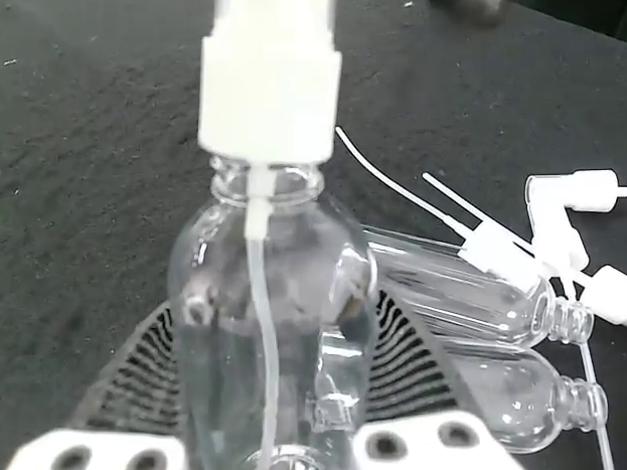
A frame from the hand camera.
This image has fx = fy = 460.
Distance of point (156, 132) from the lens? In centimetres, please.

33.4 cm

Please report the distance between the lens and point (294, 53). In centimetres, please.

8.4 cm

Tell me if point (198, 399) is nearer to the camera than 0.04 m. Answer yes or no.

No

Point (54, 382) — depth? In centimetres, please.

22.3 cm

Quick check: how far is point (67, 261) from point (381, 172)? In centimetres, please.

19.8 cm

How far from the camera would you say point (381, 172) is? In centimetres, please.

29.4 cm

